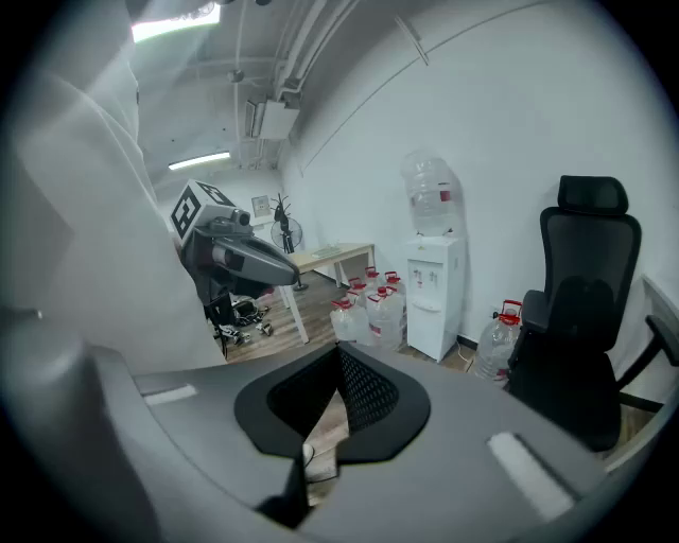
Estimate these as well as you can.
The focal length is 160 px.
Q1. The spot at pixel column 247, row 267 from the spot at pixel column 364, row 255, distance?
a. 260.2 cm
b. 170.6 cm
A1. b. 170.6 cm

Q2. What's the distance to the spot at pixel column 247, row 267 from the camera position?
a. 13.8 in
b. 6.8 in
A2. b. 6.8 in

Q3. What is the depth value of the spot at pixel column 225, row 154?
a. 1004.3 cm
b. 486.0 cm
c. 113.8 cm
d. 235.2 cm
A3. d. 235.2 cm

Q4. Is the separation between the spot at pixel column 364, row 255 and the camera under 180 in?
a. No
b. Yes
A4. b. Yes

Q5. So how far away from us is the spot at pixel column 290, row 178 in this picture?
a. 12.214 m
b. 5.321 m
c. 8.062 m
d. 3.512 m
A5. d. 3.512 m

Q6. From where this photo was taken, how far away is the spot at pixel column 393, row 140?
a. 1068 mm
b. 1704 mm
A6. a. 1068 mm

